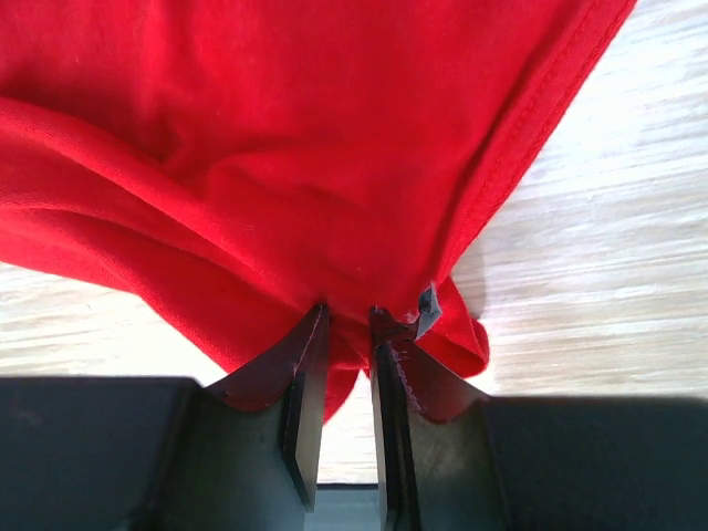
I want to know how far the spot at (x=685, y=80) is from the camera.
A. 3 in B. 4 in
Answer: B. 4 in
Please identify which of the spot at (x=216, y=238) and the spot at (x=662, y=374) is nearest the camera.
A. the spot at (x=216, y=238) B. the spot at (x=662, y=374)
Answer: A. the spot at (x=216, y=238)
What's the as-the-crow-flies distance from the spot at (x=688, y=342) to the spot at (x=475, y=345)? Answer in inches.
Answer: 3 in.
I'm wondering how far the spot at (x=401, y=410) is from the spot at (x=407, y=158).
A. 6 in B. 17 in C. 10 in D. 3 in
Answer: D. 3 in
The spot at (x=216, y=238) and the spot at (x=685, y=80): distance?
A. 1 in B. 3 in C. 6 in
Answer: C. 6 in
How far from the camera would you say the spot at (x=401, y=410) is?
A. 8 in B. 5 in C. 3 in D. 2 in
Answer: C. 3 in
Seen from the camera, which is farther off, the spot at (x=688, y=342) or the spot at (x=407, y=158)?
A. the spot at (x=407, y=158) B. the spot at (x=688, y=342)
Answer: B. the spot at (x=688, y=342)
